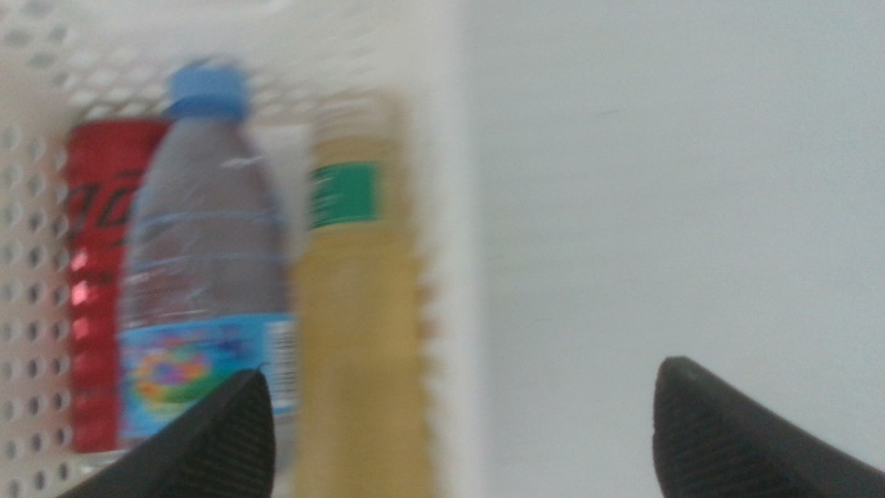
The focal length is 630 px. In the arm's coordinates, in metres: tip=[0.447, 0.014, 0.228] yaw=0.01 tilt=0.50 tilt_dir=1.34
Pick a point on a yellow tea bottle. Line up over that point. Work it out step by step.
Yellow tea bottle: pixel (361, 318)
Spot straight below the gripper: (411, 366)
Offset right in the picture ~ -0.021 m
Offset up in the picture ~ 0.020 m
Picture right, in the arm's axes = (cos(yaw), sin(yaw)) = (cos(0.01), sin(0.01)) = (1.000, 0.010)
Picture up, in the arm's axes = (-sin(yaw), cos(yaw)) = (-0.010, 1.000)
Move = offset right * picture right + offset up * picture up = -0.021 * (1.000, 0.010) + 0.020 * (-0.010, 1.000) = (-0.021, 0.020) m
Goal = tip + move = (0.447, 0.014) + (-0.021, 0.020) = (0.426, 0.034) m
Distance to move = sqrt((-0.021)**2 + 0.020**2) = 0.029 m
Lined up before moving (within 0.02 m)? 0.029 >= 0.02, so no
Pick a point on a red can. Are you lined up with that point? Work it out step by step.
Red can: pixel (97, 278)
Spot straight below the gripper: (411, 366)
Offset right in the picture ~ -0.140 m
Offset up in the picture ~ 0.042 m
Picture right, in the arm's axes = (cos(yaw), sin(yaw)) = (cos(0.01), sin(0.01)) = (1.000, 0.010)
Picture up, in the arm's axes = (-sin(yaw), cos(yaw)) = (-0.010, 1.000)
Move = offset right * picture right + offset up * picture up = -0.140 * (1.000, 0.010) + 0.042 * (-0.010, 1.000) = (-0.140, 0.041) m
Goal = tip + move = (0.447, 0.014) + (-0.140, 0.041) = (0.307, 0.055) m
Distance to move = sqrt((-0.140)**2 + 0.041**2) = 0.146 m
Lined up (within 0.02 m)? 0.146 >= 0.02, so no
